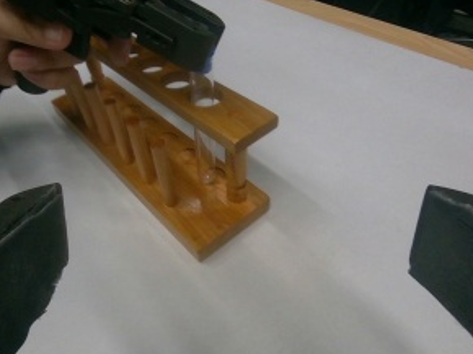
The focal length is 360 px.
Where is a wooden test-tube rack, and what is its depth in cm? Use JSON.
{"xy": [206, 212], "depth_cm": 24.8}
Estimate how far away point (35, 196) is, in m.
0.08
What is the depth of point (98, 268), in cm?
23.8
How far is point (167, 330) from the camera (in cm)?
20.6
